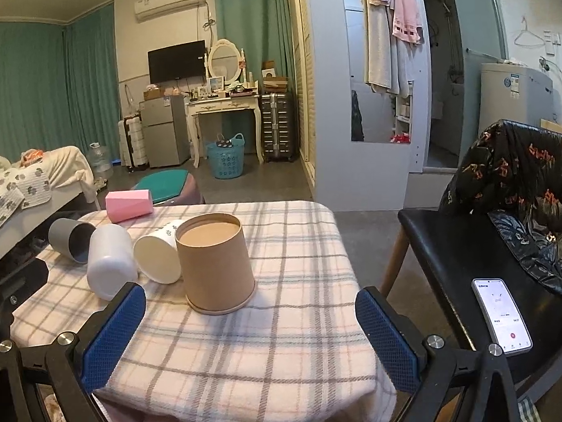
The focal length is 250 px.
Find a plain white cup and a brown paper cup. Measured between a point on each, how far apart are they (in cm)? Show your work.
Plain white cup: pixel (111, 265), depth ~ 26.6 cm
Brown paper cup: pixel (211, 248), depth ~ 23.7 cm
Difference across the image ~ 13.3 cm
Depth difference = 26.6 - 23.7 = 2.9 cm
Total distance = sqrt(difference across the image**2 + depth difference**2) = sqrt(13.3**2 + 2.9**2) = 13.6 cm
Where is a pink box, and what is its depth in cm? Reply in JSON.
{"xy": [123, 204], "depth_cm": 47.9}
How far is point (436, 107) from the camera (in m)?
2.042
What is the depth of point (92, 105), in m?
2.897
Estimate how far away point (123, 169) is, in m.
3.009
